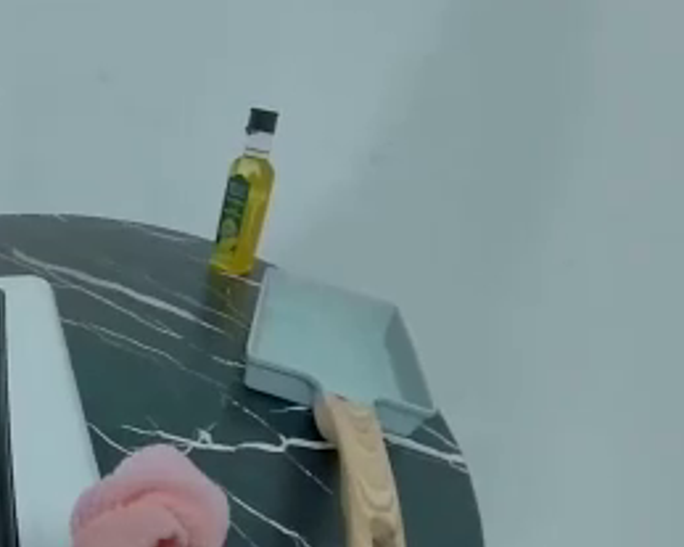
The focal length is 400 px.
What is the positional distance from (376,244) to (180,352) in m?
0.514

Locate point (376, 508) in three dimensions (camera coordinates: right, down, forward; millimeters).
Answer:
(24, 106, 178)

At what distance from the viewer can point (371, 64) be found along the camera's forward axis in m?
0.790

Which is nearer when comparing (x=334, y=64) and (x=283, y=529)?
(x=283, y=529)

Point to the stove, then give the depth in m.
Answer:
(46, 405), 0.123 m

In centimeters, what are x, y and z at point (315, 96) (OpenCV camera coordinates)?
(-3.5, -37.1, 88.5)

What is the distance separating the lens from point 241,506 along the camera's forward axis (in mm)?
214

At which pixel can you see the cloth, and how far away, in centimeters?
(146, 511), 7.5 centimeters

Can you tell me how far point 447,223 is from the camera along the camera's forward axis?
693 mm

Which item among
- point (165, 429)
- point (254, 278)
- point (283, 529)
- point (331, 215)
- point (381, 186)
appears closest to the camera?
point (283, 529)

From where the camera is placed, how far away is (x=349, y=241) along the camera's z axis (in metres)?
0.830

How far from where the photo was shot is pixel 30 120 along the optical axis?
0.657 m

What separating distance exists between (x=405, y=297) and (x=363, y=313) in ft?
0.831

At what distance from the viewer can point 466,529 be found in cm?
28.0

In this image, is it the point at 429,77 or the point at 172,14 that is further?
the point at 172,14

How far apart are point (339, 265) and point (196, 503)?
763 millimetres

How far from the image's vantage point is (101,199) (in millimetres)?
817

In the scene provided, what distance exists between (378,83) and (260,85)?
13.98 inches

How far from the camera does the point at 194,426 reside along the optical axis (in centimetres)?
25.6
